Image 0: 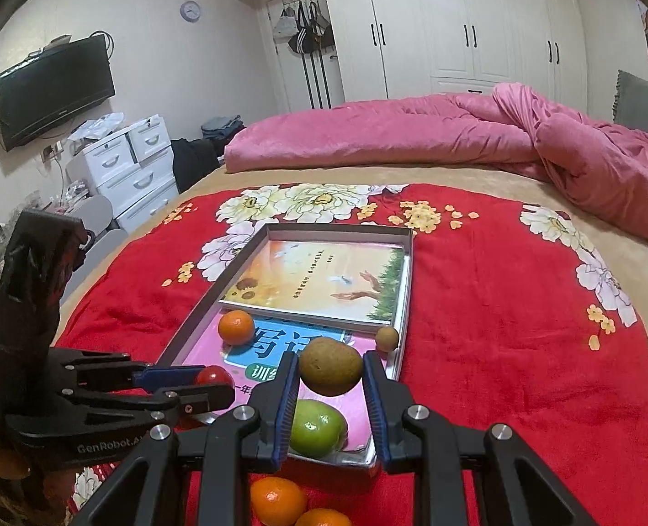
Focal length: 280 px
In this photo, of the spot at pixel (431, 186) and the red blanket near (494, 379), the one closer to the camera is the red blanket near (494, 379).
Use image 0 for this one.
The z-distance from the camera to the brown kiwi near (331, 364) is 0.106m.
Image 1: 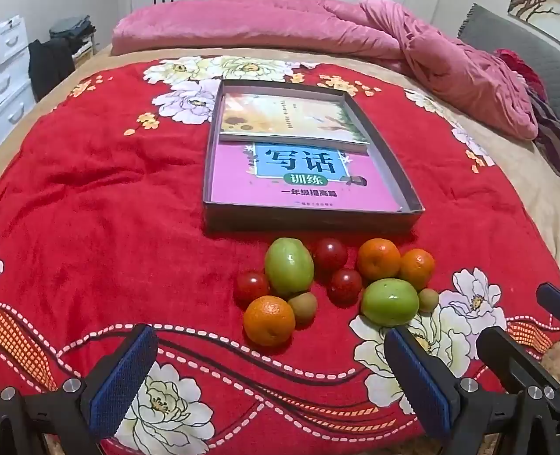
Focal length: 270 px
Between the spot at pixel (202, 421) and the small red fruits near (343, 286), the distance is 0.160m.
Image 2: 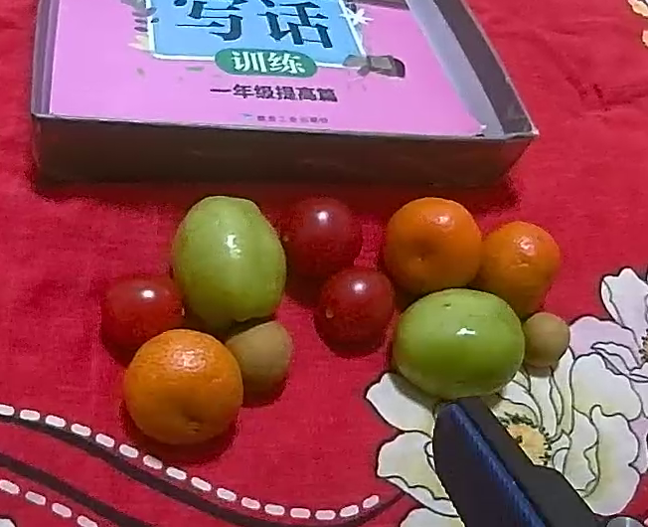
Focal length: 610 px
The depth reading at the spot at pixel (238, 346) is 0.211m.
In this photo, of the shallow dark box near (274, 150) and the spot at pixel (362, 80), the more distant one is the spot at pixel (362, 80).
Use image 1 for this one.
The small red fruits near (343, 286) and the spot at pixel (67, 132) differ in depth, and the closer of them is the small red fruits near (343, 286).
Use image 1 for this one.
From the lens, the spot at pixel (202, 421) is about 0.157m away.
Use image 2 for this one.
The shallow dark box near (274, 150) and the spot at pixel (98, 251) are 0.081m apart.
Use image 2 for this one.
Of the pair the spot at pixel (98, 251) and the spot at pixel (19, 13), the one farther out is the spot at pixel (19, 13).
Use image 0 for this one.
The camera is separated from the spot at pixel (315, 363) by 0.107m.
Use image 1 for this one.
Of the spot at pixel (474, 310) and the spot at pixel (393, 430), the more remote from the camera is the spot at pixel (474, 310).
